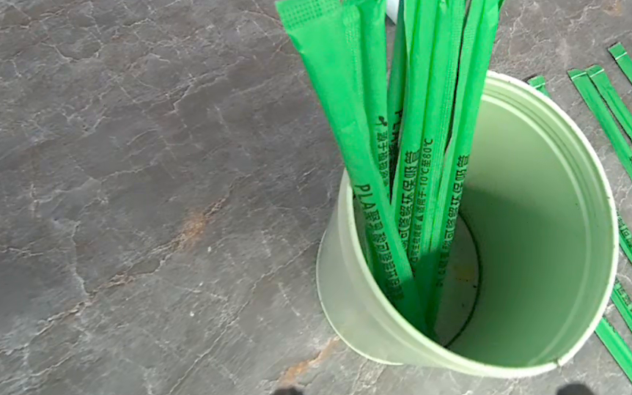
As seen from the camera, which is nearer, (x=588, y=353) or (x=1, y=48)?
(x=588, y=353)

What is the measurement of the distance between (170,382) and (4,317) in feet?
0.297

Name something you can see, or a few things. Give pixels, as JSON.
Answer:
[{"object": "storage container", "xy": [543, 190]}]

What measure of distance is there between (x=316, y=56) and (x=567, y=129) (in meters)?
0.103

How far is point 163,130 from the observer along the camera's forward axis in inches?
13.22

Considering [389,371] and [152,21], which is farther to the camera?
[152,21]

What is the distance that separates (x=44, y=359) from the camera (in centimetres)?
30.3

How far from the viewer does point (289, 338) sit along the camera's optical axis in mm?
309

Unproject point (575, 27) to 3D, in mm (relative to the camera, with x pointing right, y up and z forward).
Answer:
(222, 136, 376)

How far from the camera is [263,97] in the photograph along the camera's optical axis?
1.131ft

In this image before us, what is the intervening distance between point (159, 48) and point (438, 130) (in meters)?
0.253

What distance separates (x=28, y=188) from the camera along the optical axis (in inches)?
12.75

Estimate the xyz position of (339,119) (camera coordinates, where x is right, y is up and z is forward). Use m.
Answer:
(0.008, 0.021, 0.143)

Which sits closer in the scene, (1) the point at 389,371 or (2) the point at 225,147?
(1) the point at 389,371

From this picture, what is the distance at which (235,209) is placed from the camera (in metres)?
0.325

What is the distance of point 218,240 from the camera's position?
0.321 metres

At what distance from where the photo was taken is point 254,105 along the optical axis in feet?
1.123

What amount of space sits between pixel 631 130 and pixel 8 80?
434mm
